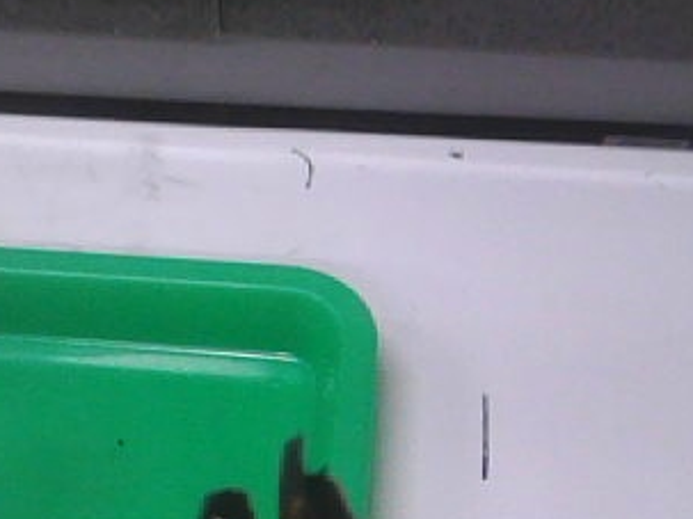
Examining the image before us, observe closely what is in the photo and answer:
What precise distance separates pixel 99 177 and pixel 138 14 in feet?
0.254

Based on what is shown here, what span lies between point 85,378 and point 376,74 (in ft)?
0.645

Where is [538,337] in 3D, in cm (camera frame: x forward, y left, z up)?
(45.4, -7.6, -3.1)

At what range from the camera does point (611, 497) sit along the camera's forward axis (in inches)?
15.98

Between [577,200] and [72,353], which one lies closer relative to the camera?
[72,353]

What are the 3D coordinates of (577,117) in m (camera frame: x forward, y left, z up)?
(0.536, -0.107, 0.066)

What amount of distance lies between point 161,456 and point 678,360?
0.202m

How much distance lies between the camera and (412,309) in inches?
18.22

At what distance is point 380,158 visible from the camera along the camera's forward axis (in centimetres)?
52.5

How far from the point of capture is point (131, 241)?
1.593ft

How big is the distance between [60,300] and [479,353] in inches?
6.53

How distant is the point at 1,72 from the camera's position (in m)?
0.536

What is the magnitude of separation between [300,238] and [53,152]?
0.131 metres

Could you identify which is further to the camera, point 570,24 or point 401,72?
point 401,72

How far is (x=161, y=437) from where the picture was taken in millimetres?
415

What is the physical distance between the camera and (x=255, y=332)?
1.436 feet

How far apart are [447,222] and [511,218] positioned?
28 mm

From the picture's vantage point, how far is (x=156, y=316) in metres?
0.436

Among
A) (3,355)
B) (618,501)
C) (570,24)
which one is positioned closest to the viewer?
(618,501)

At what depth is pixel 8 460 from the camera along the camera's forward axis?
0.405 m

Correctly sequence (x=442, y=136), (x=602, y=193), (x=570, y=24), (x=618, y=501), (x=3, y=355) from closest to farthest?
(x=618, y=501), (x=3, y=355), (x=570, y=24), (x=602, y=193), (x=442, y=136)

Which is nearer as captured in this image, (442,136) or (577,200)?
(577,200)

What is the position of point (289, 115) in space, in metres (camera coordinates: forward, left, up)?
(0.545, 0.028, 0.070)
